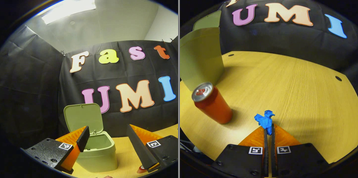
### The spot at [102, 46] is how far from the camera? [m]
approximately 0.87 metres

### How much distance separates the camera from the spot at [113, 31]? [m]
approximately 1.43 metres

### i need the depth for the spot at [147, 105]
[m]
approximately 0.54 metres

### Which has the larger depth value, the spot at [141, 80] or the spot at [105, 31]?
the spot at [105, 31]

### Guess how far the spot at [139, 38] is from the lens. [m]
approximately 1.42 metres

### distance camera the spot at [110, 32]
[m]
approximately 1.48 metres

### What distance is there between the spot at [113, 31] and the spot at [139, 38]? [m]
approximately 0.77 metres

